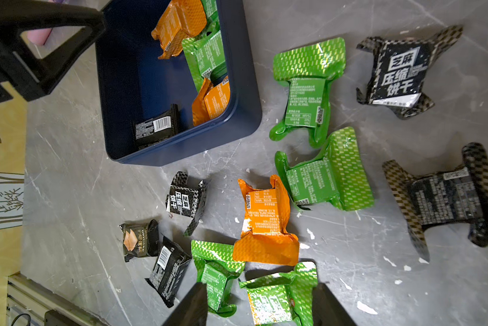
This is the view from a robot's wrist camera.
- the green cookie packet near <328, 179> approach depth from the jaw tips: 3.9 in.
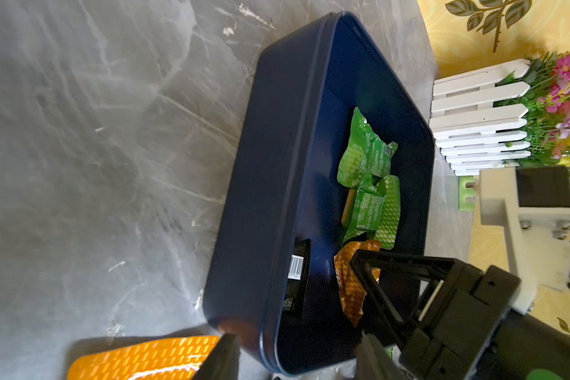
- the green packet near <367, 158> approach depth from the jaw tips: 7.3 in.
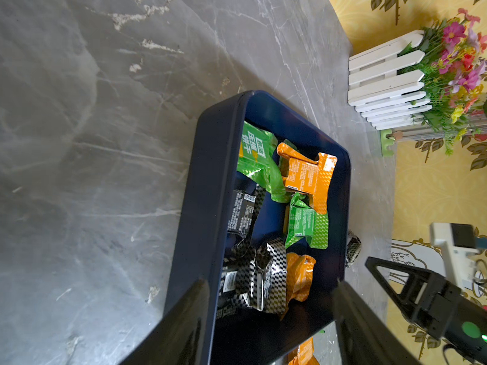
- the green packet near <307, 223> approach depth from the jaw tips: 5.6 in.
